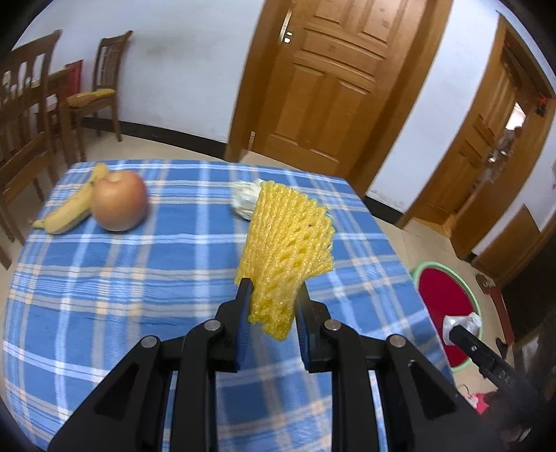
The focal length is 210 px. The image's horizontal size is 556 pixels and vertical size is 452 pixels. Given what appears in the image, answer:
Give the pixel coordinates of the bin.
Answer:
(444, 298)

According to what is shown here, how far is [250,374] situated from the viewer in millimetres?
149

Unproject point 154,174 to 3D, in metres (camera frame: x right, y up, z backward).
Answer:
(-0.185, 0.086, -0.283)

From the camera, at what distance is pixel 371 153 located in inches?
46.71

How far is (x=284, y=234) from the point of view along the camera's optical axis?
127mm

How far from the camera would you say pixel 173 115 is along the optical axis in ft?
3.988

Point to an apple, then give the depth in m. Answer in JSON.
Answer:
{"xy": [120, 200], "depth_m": 0.172}

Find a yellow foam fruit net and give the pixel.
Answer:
(288, 239)

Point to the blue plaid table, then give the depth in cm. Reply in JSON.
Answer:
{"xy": [122, 278], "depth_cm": 16.7}

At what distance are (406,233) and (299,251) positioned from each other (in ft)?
5.381

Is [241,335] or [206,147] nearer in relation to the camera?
[241,335]

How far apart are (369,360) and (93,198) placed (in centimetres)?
25.3

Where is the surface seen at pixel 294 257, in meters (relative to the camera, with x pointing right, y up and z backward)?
(0.010, -0.015, -0.118)

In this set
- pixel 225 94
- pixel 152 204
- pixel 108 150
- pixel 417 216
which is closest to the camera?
pixel 152 204

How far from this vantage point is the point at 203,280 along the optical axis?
19.8 cm

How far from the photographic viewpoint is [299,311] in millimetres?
92

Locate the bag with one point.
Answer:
(462, 321)

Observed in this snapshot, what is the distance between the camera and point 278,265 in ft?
0.380

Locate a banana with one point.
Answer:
(66, 214)

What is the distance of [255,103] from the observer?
46.74 inches

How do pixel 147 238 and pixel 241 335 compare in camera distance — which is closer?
pixel 241 335

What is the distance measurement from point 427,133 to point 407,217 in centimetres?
64.5

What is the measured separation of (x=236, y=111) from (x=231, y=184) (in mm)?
1067
